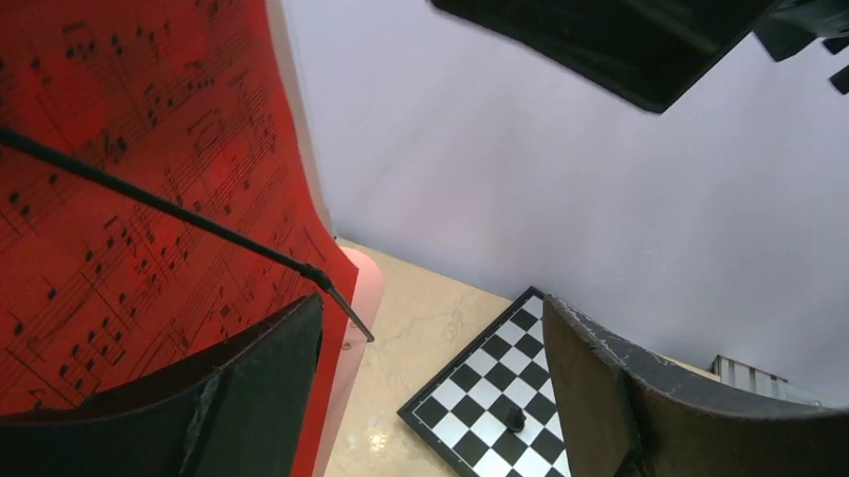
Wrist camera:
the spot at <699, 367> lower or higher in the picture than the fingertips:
lower
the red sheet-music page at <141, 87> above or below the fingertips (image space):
above
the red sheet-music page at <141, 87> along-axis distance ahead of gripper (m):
0.026
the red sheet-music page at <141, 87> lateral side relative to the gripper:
left
